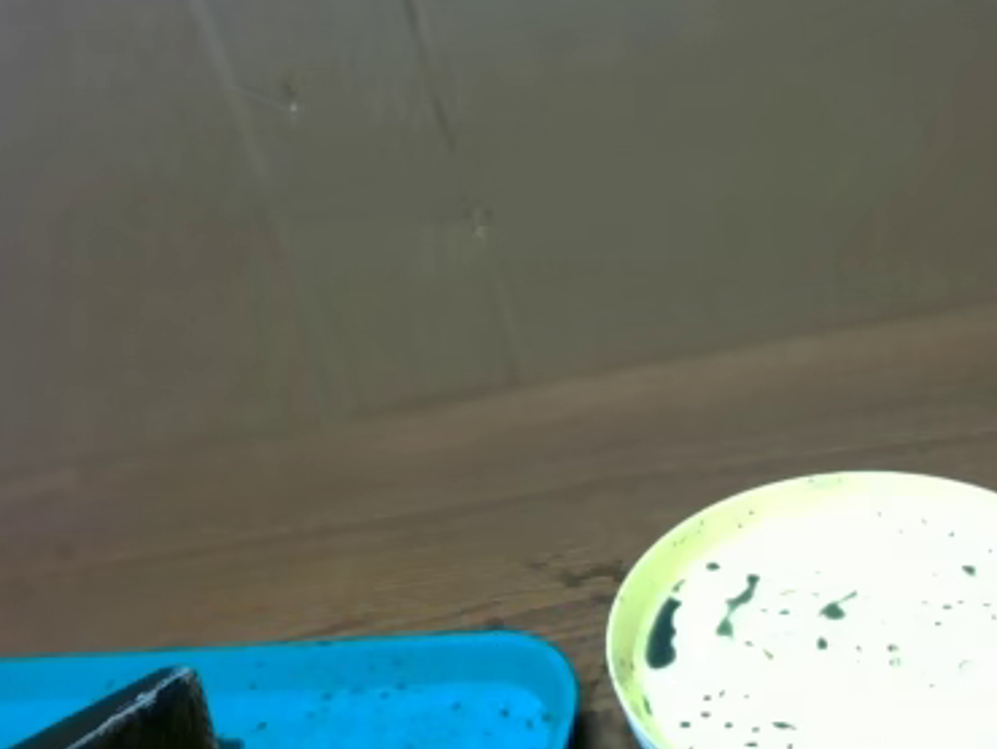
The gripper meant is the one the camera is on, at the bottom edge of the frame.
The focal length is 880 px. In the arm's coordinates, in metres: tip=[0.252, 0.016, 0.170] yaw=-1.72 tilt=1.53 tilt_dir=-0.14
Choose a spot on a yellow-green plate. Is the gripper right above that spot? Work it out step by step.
Yellow-green plate: pixel (858, 618)
Going straight down, the gripper lands: below the image
Error right in the image ~ 0.052 m
Error up in the image ~ 0.195 m
Image right, in the arm's axes = (cos(yaw), sin(yaw)) = (cos(-1.72), sin(-1.72)) = (-0.149, -0.989)
Image up, in the arm's axes = (-sin(yaw), cos(yaw)) = (0.989, -0.149)
Move = error right * image right + error up * image up = 0.052 * (-0.149, -0.989) + 0.195 * (0.989, -0.149) = (0.185, -0.080) m
New position = tip + move = (0.252, 0.016) + (0.185, -0.080) = (0.437, -0.064) m
Length of the move = sqrt(0.185**2 + (-0.080)**2) = 0.202 m
Lined up (within 0.02 m)? 0.202 >= 0.02, so no
